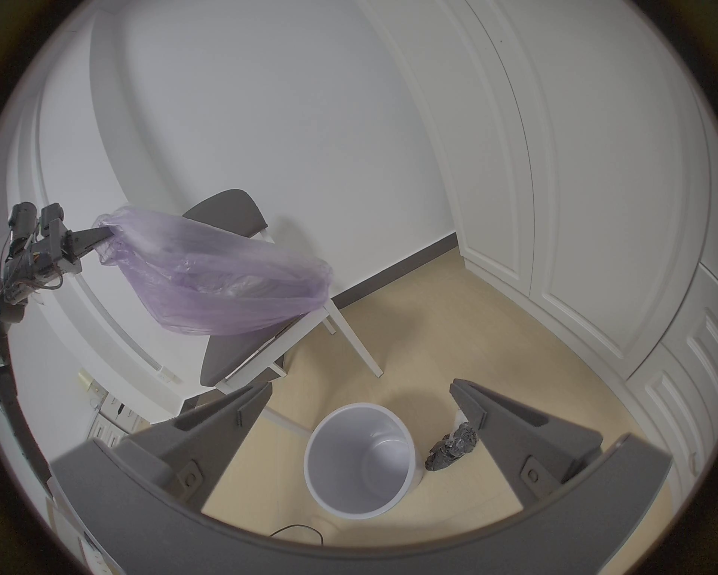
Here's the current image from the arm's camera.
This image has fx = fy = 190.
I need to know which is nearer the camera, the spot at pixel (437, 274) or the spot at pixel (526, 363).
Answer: spot at pixel (526, 363)
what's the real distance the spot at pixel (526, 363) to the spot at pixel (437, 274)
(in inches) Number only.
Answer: 23.8
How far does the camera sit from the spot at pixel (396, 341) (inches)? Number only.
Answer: 29.8
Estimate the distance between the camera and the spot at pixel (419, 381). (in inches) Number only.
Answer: 23.2
